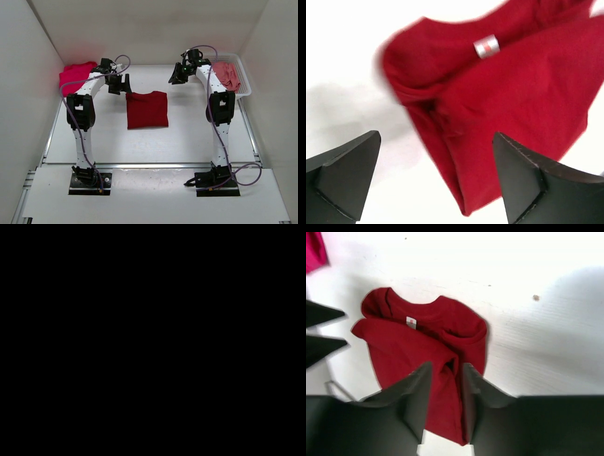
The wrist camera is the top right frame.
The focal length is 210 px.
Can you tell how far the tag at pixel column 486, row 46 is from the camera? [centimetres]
21.0 cm from the camera.

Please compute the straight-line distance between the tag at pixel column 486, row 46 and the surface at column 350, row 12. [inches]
Estimated: 4.9 in.

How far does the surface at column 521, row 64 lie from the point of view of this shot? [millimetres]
It's 200 mm away.

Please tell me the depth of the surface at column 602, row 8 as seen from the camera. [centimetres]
The surface at column 602, row 8 sits about 28.1 cm away.

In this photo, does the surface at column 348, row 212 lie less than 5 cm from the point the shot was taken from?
no

